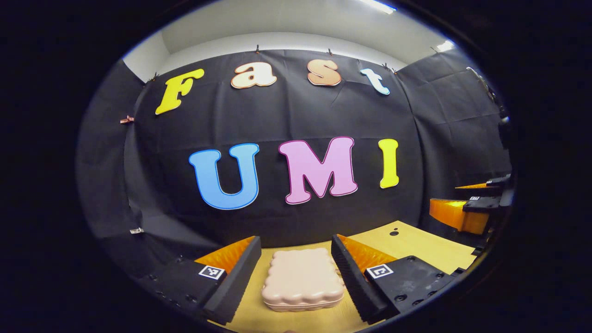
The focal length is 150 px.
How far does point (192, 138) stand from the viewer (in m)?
0.498

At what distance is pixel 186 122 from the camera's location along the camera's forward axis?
49.0 centimetres

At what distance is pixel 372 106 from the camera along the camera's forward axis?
563 millimetres

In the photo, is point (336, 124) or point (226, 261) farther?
point (336, 124)

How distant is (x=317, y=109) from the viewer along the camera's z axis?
1.784ft

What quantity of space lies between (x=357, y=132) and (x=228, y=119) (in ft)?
1.730

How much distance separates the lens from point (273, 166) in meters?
0.540

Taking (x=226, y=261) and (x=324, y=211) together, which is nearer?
(x=226, y=261)

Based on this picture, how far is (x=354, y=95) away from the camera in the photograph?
21.77 inches

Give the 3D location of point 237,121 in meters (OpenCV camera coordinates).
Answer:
(-0.223, -0.207, 0.514)

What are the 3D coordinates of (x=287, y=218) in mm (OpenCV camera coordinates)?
(-31, 226, 560)

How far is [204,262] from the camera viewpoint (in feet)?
0.236

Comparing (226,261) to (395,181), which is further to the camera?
(395,181)

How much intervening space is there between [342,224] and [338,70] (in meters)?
0.810

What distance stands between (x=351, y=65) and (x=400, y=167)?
634 mm

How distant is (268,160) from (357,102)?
0.481 m

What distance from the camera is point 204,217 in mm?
530
